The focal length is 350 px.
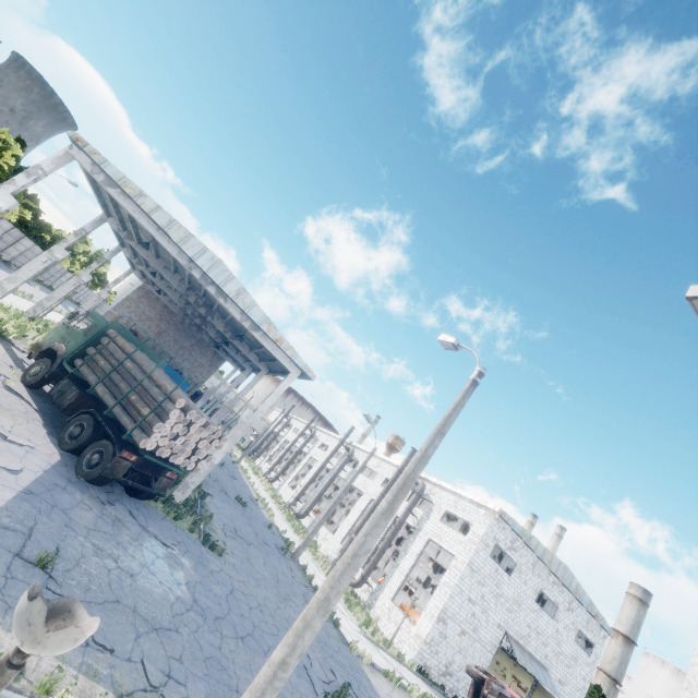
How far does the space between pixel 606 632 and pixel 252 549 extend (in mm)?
32963

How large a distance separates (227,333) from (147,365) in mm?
11075

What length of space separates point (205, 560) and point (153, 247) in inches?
621

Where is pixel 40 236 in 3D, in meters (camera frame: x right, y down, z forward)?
(-43.15, -15.81, 48.88)

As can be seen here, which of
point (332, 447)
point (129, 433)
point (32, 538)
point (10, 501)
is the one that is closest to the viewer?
point (32, 538)

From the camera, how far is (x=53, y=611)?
1513 millimetres

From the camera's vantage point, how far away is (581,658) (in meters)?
28.6

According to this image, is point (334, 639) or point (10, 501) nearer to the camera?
point (10, 501)

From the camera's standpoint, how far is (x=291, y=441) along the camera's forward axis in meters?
60.8

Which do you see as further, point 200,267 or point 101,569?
point 200,267

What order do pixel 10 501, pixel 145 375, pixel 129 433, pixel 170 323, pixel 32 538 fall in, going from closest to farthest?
1. pixel 32 538
2. pixel 10 501
3. pixel 129 433
4. pixel 145 375
5. pixel 170 323

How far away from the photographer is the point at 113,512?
1041cm

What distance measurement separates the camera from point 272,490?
4512cm

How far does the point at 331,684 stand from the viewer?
1141 cm

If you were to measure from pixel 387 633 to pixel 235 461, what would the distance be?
2435cm

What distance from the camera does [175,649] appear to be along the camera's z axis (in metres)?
7.40

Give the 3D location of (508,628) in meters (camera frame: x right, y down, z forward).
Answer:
(11.52, 20.16, 25.16)

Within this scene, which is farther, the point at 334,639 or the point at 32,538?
the point at 334,639

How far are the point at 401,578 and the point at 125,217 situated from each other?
30.0 meters

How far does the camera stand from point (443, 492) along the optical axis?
2961cm

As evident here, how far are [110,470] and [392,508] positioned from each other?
8719mm

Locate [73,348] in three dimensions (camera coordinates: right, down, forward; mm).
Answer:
(-10948, -22, 13875)

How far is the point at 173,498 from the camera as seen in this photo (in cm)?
1377
